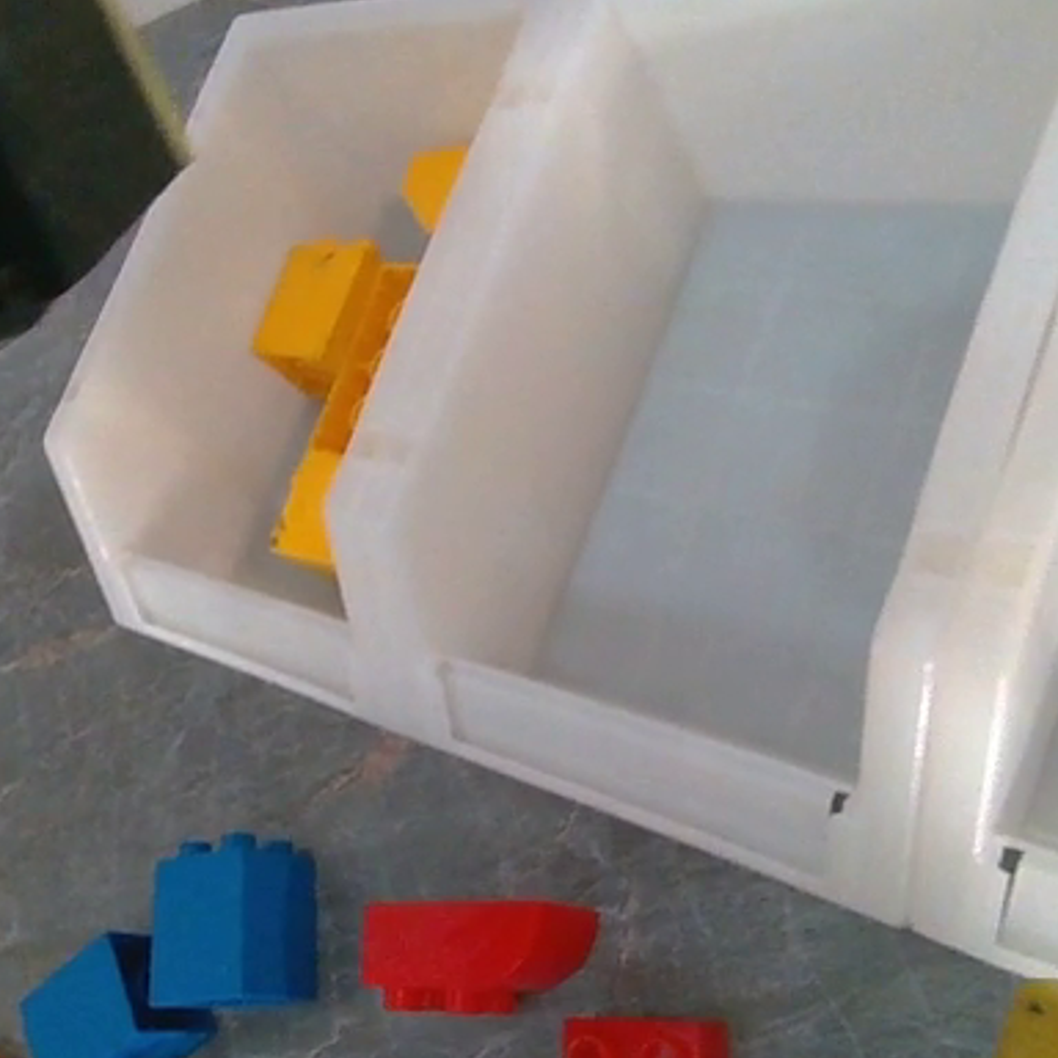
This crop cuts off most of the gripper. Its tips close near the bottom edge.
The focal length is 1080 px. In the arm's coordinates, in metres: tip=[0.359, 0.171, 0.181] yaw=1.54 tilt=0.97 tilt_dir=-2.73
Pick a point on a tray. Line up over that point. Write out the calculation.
Tray: pixel (648, 761)
Where the gripper would land: (869, 1048)
Error right in the picture: about -0.027 m
Error up in the picture: about 0.054 m
Picture right, in the arm's axes = (cos(yaw), sin(yaw)) = (cos(1.54), sin(1.54)) = (0.031, 1.000)
Picture up, in the arm's axes = (-sin(yaw), cos(yaw)) = (-1.000, 0.031)
Move = error right * picture right + error up * picture up = -0.027 * (0.031, 1.000) + 0.054 * (-1.000, 0.031) = (-0.055, -0.025) m
New position = tip + move = (0.359, 0.171) + (-0.055, -0.025) = (0.304, 0.146) m
Length of the move = sqrt((-0.055)^2 + (-0.025)^2) = 0.060 m
Lined up to begin with (within 0.02 m)? 0.060 >= 0.02, so no
